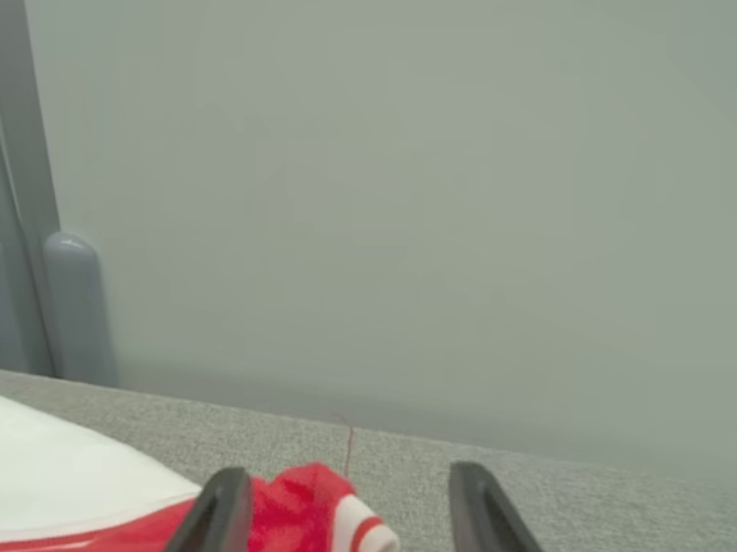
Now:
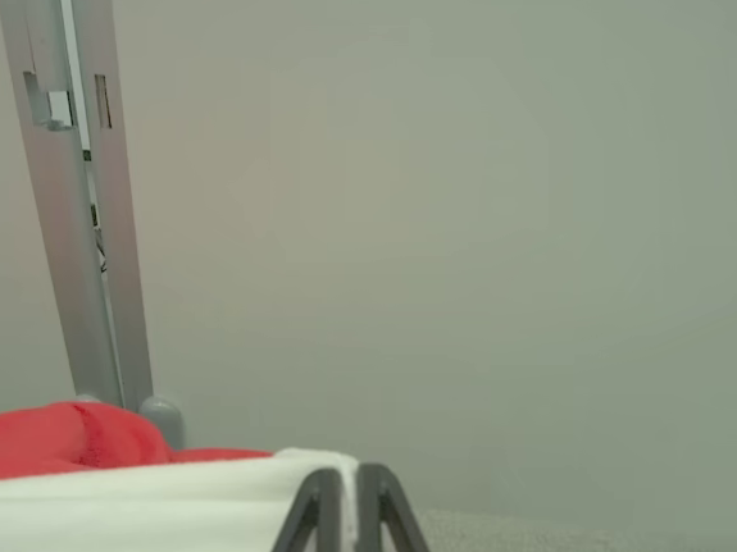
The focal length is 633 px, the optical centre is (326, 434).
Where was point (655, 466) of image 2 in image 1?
[647, 368]
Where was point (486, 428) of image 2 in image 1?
[465, 309]
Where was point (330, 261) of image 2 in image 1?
[292, 72]
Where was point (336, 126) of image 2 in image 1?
out of view
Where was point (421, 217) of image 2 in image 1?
[420, 18]
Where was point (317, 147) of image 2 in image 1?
out of view
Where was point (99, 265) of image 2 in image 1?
out of view
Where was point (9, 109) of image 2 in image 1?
out of view
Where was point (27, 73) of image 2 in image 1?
out of view
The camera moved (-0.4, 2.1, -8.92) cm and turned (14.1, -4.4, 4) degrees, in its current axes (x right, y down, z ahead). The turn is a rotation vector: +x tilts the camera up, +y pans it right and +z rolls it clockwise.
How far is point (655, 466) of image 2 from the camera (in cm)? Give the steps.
Match in image 1: (647, 368)
Lens distortion: small
Corrected for the turn = (647, 368) rotated by (-14.1, 4.4, -4) degrees = (711, 500)
Shift in x = 711 - 655 = 56 px
Pixels from centre = 711 - 326 = 385 px
Depth = (focal length · move right - pixels from centre · move ahead) / shift = (633 · (-0.4) - 385 · (-8.92)) / 56 = (-253.2 - (-3434.2)) / 56 = 3181 / 56 = 56.8 cm
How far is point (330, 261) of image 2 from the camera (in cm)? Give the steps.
Match in image 1: (292, 72)
Lens distortion: small
Corrected for the turn = (292, 72) rotated by (-14.1, 4.4, -4) degrees = (324, 258)
Shift in x = 324 - 330 = -6 px, too small to triangulate
Depth ≈ 49.8 cm
